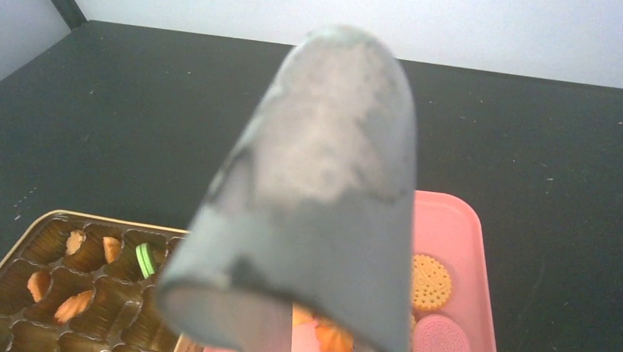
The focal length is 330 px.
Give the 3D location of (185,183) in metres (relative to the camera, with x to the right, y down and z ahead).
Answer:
(-0.146, 0.008, 0.378)

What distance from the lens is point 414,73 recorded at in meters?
0.48

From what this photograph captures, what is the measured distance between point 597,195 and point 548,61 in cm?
21.6

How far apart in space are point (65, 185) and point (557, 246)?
53.2 cm

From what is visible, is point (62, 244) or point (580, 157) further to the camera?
point (580, 157)

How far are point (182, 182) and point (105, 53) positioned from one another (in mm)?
376

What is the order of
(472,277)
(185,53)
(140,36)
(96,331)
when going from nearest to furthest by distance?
1. (96,331)
2. (472,277)
3. (185,53)
4. (140,36)

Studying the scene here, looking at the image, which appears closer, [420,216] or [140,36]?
[420,216]

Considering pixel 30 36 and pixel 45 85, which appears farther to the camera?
pixel 30 36

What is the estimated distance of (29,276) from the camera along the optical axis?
10.88 inches

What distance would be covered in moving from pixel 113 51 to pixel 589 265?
0.73 m

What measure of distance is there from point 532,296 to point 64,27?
930 mm

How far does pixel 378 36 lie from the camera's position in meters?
0.50

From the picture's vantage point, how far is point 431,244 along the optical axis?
0.31 meters

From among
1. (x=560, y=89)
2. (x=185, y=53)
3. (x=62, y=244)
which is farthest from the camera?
(x=185, y=53)

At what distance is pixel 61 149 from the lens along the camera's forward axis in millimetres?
431

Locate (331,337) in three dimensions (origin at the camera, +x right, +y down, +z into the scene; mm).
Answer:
(16, 125, 253)

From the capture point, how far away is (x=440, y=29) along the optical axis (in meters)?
0.47

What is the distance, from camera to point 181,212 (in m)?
0.35

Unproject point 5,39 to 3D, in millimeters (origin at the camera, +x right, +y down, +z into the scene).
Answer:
(-573, -257, 605)

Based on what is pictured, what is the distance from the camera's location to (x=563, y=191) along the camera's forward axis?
0.34m

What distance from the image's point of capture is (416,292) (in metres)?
0.27

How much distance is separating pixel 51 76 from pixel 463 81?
26.00 inches
